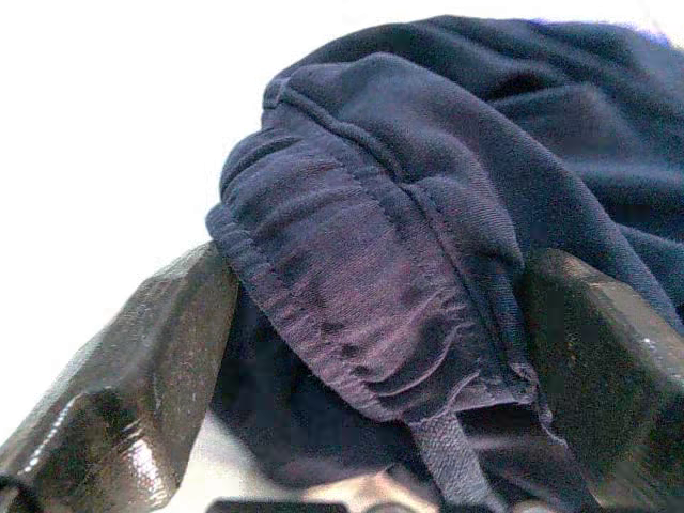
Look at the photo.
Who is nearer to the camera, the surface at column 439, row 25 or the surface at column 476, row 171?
The surface at column 476, row 171.

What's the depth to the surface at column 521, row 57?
Roughly 13 cm.

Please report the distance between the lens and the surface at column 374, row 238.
Roughly 9 cm.

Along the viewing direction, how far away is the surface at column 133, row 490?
Roughly 6 cm.

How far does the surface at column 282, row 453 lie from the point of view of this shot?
Roughly 11 cm.

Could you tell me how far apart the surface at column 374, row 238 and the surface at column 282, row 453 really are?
Roughly 6 cm.

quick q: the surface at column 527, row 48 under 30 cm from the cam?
Yes.

